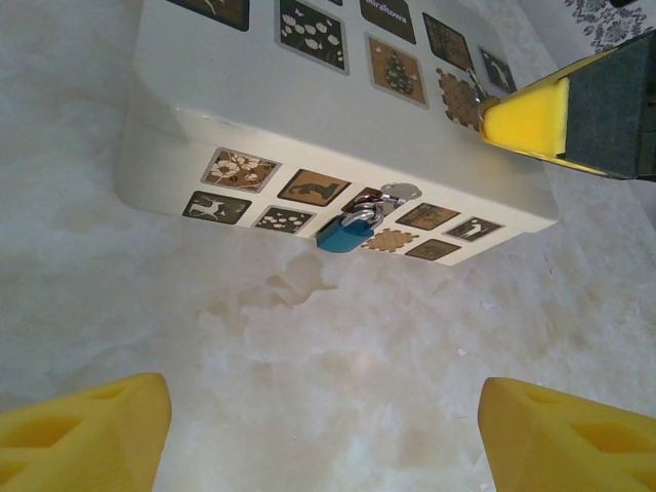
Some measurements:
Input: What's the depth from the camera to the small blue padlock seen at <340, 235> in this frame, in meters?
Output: roughly 0.227 m
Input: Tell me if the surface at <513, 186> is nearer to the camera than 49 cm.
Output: yes
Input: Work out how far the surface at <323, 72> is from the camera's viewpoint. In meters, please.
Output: roughly 0.180 m
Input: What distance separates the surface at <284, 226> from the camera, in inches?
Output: roughly 9.0 in
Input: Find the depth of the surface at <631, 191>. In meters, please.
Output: roughly 0.579 m
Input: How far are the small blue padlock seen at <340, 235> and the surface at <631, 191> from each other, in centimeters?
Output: roughly 56.9 cm
